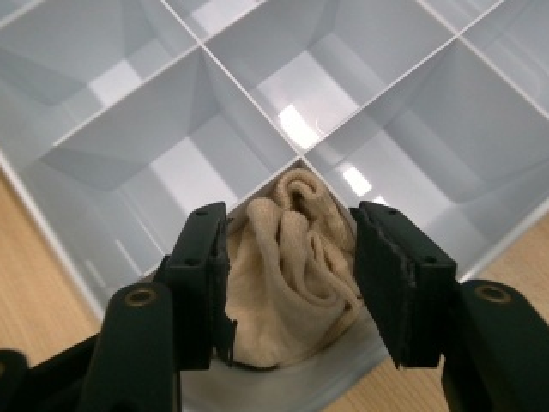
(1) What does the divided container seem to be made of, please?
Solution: White or pale grey plastic
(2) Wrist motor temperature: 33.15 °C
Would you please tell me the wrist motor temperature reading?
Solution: 33.15 °C
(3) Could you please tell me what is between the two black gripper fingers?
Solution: A bunched beige cloth
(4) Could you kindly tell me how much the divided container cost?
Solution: I can't tell its price from a photo
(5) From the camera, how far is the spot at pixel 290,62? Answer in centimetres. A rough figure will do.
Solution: About 20 cm
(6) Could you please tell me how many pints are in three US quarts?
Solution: 6 pints
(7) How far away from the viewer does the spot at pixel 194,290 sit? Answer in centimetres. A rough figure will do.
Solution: About 7 cm
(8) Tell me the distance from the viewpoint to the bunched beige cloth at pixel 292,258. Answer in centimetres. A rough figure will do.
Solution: About 13 cm
